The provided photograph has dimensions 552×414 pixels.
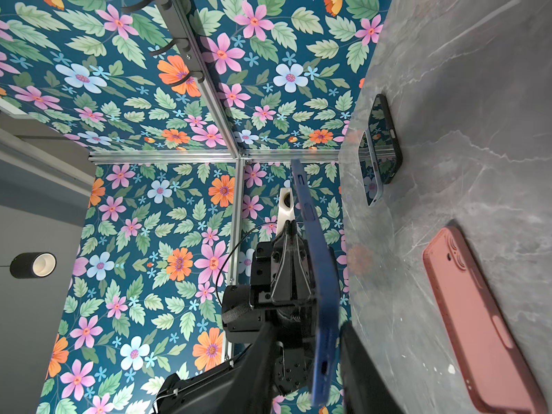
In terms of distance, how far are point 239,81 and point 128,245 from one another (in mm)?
665

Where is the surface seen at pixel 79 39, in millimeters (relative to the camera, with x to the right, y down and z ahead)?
(-400, -325, 525)

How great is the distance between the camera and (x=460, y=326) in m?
0.225

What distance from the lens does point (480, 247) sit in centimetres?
19.6

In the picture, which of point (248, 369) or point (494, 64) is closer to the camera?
point (248, 369)

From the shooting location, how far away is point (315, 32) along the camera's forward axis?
466 millimetres

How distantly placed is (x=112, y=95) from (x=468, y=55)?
78.9 cm

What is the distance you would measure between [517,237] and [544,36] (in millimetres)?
135

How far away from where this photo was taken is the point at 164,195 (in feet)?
3.043

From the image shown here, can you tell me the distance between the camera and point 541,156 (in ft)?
0.452

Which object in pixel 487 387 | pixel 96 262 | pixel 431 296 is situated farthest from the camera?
pixel 96 262

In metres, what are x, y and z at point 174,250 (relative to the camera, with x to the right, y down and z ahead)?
(-0.351, 0.142, 0.874)

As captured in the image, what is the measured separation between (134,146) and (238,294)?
803 mm

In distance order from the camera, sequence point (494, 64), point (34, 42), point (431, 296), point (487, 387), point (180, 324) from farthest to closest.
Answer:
point (180, 324) > point (34, 42) > point (431, 296) > point (487, 387) > point (494, 64)

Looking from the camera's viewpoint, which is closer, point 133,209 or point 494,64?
point 494,64

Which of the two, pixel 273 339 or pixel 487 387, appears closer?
pixel 273 339

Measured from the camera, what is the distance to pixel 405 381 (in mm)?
352

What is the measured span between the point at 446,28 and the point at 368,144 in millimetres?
239

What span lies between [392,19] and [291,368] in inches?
21.26

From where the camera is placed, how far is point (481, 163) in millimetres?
189

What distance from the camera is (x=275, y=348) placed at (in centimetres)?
9.1

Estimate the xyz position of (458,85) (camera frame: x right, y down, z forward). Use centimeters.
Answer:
(19.0, -11.9, 21.6)

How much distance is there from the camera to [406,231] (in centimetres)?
33.8
